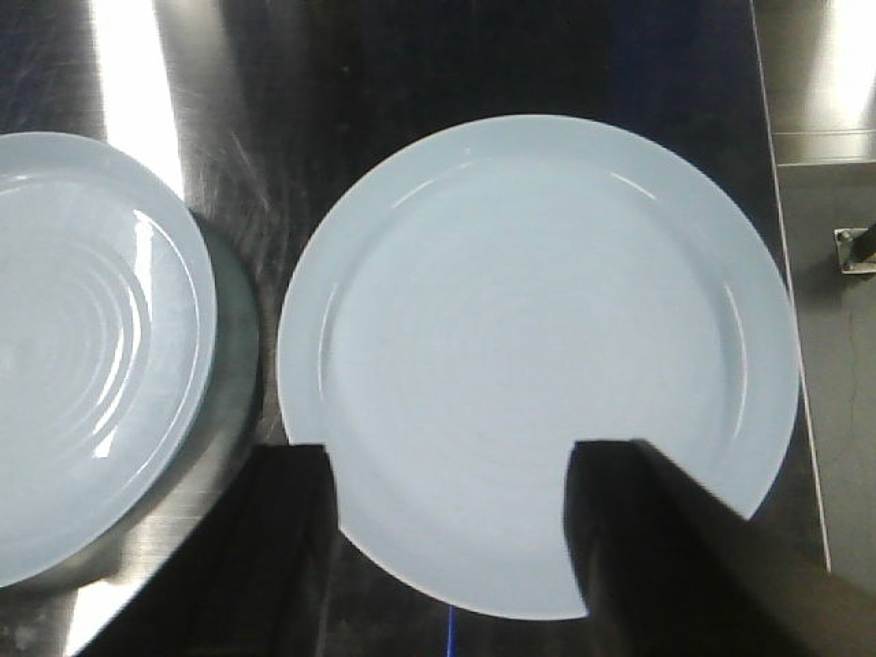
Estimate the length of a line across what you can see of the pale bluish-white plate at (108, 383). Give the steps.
Real span ~ 15.7 cm
Opposite edges: (108, 147), (108, 529)
Span in the image = 529 - 147 = 382 px
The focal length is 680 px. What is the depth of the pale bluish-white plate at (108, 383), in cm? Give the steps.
Depth = focal length * real span / span in the image = 680 * 15.7 / 382 = 27.9 cm
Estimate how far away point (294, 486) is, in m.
0.094
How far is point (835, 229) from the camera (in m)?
0.940
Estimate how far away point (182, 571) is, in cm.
7.7
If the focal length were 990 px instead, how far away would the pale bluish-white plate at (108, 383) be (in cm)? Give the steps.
Depth = focal length * real span / span in the image = 990 * 15.7 / 382 = 40.7 cm
